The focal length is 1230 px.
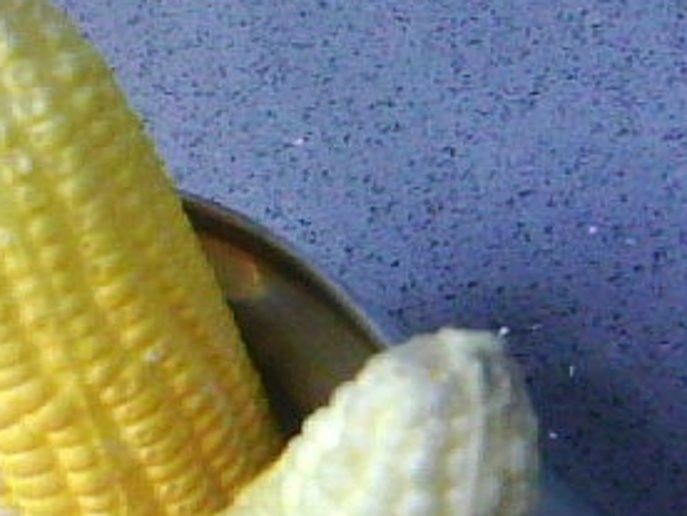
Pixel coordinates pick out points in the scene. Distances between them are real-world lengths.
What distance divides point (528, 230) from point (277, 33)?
13.8 centimetres

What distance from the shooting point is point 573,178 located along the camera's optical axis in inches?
13.80

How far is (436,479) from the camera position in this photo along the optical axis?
0.10 metres

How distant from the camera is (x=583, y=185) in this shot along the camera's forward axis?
34.8 centimetres

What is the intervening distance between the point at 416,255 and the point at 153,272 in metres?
0.20

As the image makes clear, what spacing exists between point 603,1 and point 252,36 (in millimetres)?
130

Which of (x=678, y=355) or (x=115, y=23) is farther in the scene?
(x=115, y=23)

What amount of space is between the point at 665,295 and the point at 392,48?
5.46 inches

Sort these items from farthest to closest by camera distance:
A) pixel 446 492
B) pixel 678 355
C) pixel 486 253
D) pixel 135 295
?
pixel 486 253, pixel 678 355, pixel 135 295, pixel 446 492

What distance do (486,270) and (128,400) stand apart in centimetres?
19.0

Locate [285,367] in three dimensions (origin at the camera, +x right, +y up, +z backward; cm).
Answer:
(-0.9, -1.7, -19.1)

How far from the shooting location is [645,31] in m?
0.37

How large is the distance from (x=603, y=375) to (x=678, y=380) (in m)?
0.02

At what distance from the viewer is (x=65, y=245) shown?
0.16 metres

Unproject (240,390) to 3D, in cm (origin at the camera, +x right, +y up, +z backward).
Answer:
(-1.5, -2.0, -18.3)

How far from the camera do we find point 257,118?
0.42 meters

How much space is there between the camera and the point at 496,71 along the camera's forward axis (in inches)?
15.16

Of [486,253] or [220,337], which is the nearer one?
[220,337]

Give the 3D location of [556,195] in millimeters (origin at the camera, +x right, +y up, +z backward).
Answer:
(61, 18, -350)

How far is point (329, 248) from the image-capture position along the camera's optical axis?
1.231ft

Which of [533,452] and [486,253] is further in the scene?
[486,253]

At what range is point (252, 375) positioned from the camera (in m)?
0.19

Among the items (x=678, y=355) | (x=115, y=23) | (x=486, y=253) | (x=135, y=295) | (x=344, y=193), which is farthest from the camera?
(x=115, y=23)
